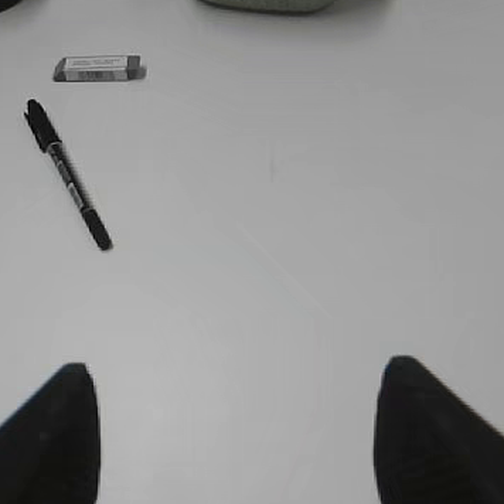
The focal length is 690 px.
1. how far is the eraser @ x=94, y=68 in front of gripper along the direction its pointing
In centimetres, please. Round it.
about 41 cm
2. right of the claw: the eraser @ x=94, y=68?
nope
